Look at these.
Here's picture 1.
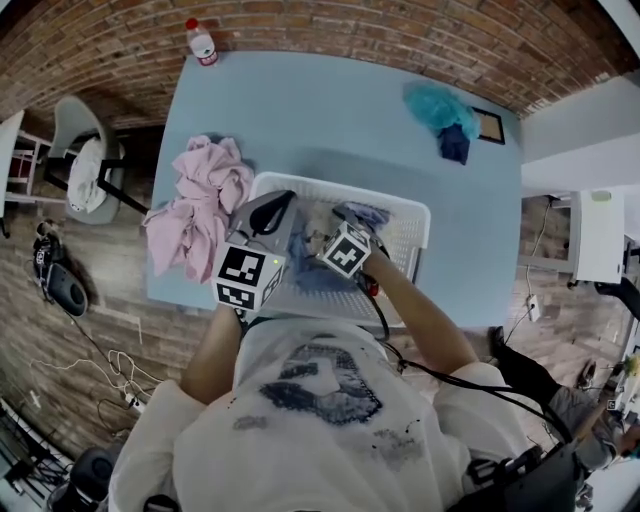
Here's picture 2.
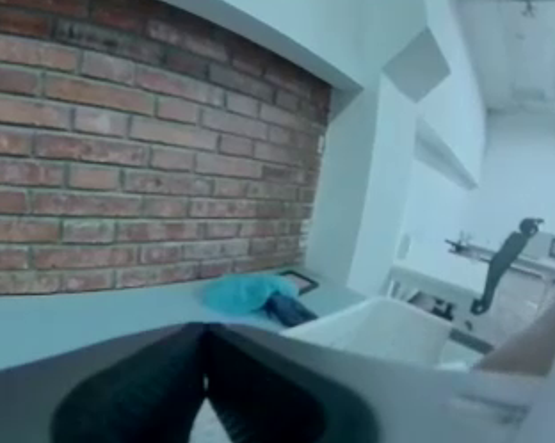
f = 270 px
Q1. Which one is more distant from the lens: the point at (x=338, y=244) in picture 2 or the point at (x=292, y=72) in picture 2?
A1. The point at (x=338, y=244) in picture 2.

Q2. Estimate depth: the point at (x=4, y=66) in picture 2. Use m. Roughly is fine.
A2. 0.27m.

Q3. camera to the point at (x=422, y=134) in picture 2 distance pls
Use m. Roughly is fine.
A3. 1.69m.

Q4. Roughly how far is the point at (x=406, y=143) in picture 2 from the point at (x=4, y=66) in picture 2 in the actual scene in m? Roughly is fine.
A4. 1.33m.

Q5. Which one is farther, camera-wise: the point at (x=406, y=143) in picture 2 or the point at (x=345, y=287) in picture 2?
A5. The point at (x=406, y=143) in picture 2.

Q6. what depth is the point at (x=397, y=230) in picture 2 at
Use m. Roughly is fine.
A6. 1.21m.

